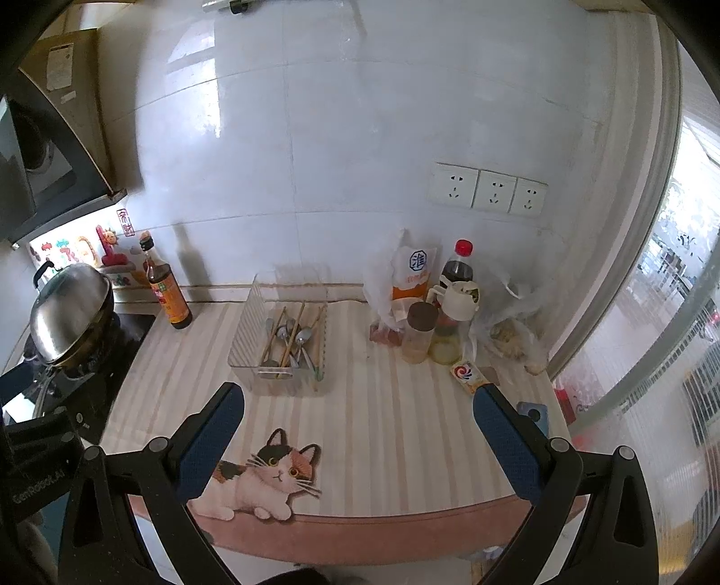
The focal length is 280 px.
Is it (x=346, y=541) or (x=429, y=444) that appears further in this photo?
(x=429, y=444)

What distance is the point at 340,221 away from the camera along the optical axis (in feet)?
1.603

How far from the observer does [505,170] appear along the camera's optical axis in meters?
0.402

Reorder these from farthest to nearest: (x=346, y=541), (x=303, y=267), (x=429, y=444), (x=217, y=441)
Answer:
(x=303, y=267)
(x=429, y=444)
(x=346, y=541)
(x=217, y=441)

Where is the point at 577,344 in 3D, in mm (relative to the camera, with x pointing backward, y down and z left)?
(-465, 80, -481)

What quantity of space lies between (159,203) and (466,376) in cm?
70.3

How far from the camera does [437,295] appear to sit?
458 mm

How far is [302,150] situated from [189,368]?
46.0cm

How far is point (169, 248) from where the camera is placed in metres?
0.511

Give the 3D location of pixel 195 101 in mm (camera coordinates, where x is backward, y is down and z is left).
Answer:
(-301, -347, 277)

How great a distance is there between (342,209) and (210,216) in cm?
26.4

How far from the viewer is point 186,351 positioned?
498 millimetres

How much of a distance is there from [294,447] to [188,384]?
0.806 ft

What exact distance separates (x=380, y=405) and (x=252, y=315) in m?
0.286

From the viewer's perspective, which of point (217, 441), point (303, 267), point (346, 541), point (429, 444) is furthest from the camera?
point (303, 267)

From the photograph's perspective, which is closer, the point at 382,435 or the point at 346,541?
the point at 346,541

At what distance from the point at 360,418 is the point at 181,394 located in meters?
0.341

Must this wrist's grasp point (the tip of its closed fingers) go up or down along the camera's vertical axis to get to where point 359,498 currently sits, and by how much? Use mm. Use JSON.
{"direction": "down", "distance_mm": 236}

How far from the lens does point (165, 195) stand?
418mm

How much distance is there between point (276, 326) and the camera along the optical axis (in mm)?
551

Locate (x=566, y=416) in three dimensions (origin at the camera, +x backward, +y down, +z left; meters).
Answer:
(-0.487, 0.259, -0.496)

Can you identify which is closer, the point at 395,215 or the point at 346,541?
the point at 346,541

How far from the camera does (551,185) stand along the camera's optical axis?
0.407 m

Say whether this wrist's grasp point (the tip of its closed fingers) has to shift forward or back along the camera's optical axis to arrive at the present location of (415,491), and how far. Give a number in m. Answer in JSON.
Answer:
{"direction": "forward", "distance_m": 0.204}

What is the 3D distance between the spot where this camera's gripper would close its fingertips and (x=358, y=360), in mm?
381

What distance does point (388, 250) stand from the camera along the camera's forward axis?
1.631 ft

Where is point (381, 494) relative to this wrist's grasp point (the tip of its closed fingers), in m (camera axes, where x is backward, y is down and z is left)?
(-0.202, 0.232, -0.030)
